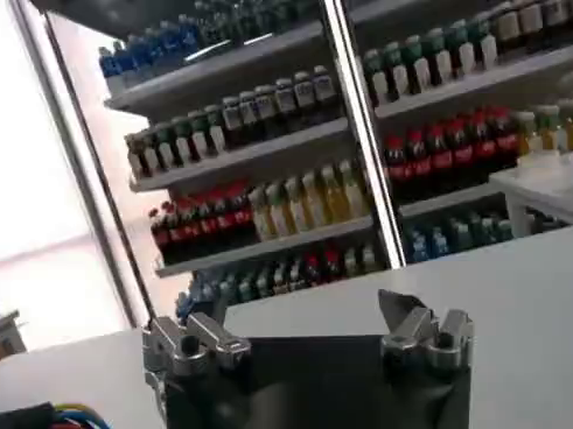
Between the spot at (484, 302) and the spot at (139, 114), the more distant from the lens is the spot at (139, 114).
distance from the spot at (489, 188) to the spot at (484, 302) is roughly 0.92 m
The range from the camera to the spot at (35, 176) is 2.32 m.
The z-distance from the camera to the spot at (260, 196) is 1.48 m.
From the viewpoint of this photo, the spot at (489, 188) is 1.26 m away.
